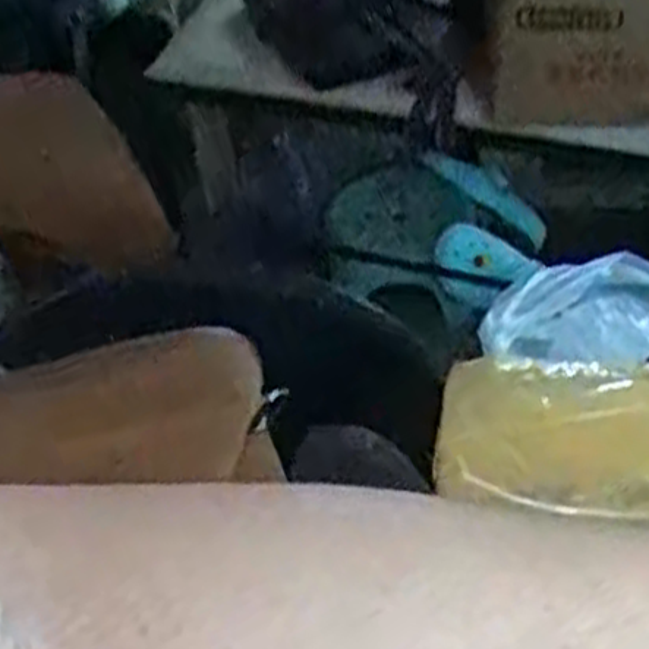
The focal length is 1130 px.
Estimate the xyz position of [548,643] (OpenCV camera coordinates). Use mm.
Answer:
(45, 64, 223)

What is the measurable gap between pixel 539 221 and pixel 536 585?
1.958m

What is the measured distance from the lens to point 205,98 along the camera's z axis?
61.19 inches

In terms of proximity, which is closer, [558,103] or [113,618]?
[113,618]

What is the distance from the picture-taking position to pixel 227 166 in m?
1.736

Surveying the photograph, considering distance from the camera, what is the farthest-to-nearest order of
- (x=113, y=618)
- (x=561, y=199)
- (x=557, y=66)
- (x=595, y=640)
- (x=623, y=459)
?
(x=561, y=199) → (x=557, y=66) → (x=623, y=459) → (x=595, y=640) → (x=113, y=618)

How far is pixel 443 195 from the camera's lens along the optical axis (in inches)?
78.68

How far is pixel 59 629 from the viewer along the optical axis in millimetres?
202

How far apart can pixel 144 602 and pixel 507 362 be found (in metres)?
0.373

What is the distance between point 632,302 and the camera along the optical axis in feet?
2.030

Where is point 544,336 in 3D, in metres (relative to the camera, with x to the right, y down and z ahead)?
(0.122, 0.007, 0.622)

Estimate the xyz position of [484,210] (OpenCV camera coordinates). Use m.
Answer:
(0.293, -0.209, 2.059)

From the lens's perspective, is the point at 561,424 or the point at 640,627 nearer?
the point at 640,627

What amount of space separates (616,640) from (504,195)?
187.1 cm

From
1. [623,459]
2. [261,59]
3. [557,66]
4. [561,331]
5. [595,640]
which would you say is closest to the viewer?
[595,640]

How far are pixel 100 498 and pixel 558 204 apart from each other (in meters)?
1.952

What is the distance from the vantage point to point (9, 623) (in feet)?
0.655

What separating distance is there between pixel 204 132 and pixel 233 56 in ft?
0.395

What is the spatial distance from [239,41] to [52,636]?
1480 millimetres

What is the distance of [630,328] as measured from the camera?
2.019 ft

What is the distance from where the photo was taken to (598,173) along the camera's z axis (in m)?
2.030

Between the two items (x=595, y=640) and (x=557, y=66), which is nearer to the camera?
(x=595, y=640)

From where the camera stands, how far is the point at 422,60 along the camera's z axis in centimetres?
133.8
